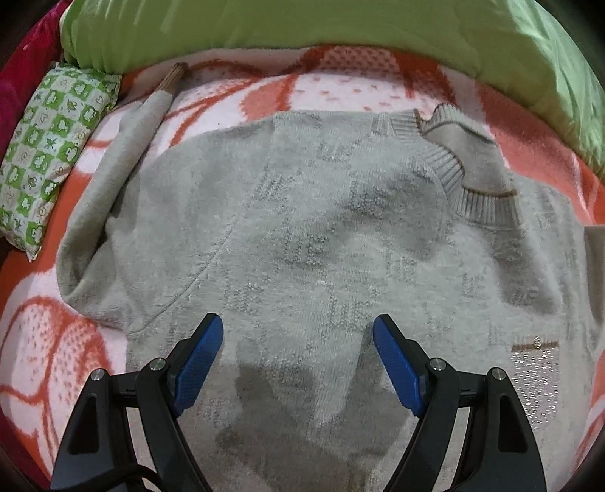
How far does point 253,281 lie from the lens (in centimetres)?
13.9

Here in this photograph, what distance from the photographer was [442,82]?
171 mm

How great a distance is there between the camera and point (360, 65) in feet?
0.635

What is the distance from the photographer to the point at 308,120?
0.536 feet

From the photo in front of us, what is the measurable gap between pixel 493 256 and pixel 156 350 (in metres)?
0.254

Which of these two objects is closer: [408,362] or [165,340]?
[408,362]

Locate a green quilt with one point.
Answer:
(340, 27)

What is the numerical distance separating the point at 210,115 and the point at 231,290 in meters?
0.178

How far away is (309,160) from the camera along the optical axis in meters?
0.151

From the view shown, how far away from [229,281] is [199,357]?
6.2 cm

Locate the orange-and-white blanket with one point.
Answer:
(49, 340)

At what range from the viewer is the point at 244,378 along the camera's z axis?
0.384 feet

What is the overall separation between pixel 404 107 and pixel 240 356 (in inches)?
9.91

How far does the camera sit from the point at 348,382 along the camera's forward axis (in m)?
0.114

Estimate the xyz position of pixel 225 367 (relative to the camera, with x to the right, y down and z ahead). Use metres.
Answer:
(-0.042, 0.065, 0.120)

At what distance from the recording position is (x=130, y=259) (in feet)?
0.484

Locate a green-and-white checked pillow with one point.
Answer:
(49,151)

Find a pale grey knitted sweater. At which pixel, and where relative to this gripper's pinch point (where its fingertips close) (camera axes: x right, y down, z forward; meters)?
(302,235), offset (0.003, -0.046, 0.010)

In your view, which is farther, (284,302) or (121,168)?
(121,168)

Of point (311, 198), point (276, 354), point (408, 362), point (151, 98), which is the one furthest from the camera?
point (151, 98)

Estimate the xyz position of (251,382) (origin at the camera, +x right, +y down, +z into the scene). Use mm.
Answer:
(-26, 72, 116)
